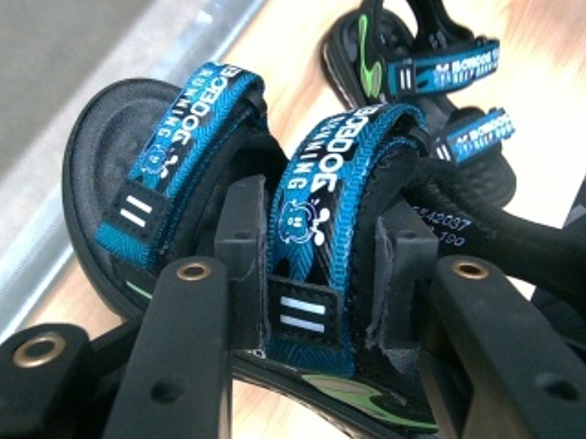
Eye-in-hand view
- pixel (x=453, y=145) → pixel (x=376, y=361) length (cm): 20.0
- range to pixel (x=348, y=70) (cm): 29.7
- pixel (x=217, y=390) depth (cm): 5.2
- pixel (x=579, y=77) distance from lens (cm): 35.0
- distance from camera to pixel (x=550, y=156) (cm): 32.8
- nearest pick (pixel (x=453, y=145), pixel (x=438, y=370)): pixel (x=438, y=370)
